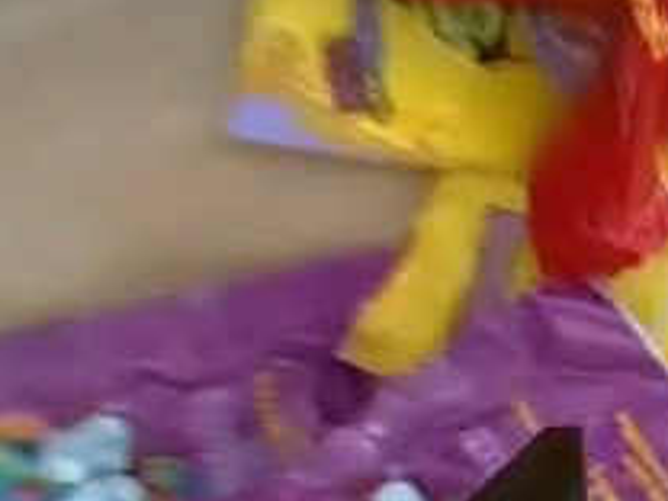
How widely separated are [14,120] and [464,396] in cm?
7.4

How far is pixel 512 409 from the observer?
0.152 meters

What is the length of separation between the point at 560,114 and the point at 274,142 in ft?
0.136

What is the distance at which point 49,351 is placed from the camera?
15.7 cm

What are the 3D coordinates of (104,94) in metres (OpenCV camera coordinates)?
(-0.031, -0.022, 0.161)

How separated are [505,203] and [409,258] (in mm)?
17

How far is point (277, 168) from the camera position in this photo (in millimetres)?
163

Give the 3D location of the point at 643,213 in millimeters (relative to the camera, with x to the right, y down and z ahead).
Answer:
(44, -5, 144)

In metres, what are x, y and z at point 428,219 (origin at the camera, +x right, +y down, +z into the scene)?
(0.015, -0.005, 0.162)

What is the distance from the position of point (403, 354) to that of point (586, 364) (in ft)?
0.091

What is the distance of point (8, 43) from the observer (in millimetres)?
159

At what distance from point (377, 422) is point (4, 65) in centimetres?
7.2

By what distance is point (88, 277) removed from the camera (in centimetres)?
16.1

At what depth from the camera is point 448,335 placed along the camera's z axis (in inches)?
6.19

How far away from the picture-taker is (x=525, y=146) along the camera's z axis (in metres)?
0.154

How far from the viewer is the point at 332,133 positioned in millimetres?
155

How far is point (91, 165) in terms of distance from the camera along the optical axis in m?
0.161
